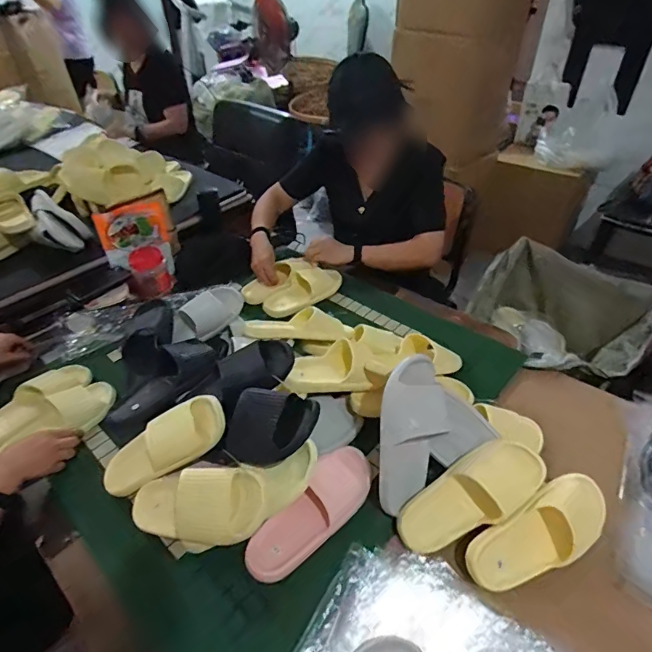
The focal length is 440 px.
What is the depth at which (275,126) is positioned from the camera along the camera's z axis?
1.738 m

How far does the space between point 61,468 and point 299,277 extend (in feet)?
2.229

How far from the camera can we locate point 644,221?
176.8 cm

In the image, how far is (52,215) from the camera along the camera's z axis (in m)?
1.248

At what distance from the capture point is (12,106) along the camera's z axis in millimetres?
1919

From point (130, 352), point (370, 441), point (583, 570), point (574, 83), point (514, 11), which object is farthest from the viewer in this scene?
point (574, 83)

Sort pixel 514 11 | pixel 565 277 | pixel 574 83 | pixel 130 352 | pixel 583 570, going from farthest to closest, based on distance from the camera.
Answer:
pixel 574 83 → pixel 514 11 → pixel 565 277 → pixel 130 352 → pixel 583 570

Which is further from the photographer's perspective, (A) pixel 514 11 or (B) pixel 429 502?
(A) pixel 514 11

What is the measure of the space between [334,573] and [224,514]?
7.24 inches

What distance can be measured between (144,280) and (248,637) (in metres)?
0.805

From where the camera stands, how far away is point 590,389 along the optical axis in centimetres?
86.3

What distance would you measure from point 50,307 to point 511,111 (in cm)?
234.7

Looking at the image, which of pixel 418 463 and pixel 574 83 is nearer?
pixel 418 463

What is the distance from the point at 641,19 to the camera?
1.637 m

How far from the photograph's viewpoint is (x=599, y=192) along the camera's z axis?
2004mm

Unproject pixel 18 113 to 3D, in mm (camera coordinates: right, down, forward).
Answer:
(-1350, -934, 1909)

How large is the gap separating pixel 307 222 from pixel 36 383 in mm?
1900

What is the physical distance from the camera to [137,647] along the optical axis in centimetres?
59.7

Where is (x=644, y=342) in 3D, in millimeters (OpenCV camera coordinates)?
(773, 40, 1056)

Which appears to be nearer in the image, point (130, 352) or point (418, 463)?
point (418, 463)

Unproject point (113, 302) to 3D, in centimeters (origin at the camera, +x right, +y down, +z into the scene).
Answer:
(-53.8, -5.8, 110.0)

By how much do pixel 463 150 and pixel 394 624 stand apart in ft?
5.731

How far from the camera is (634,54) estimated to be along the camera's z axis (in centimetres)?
171.0
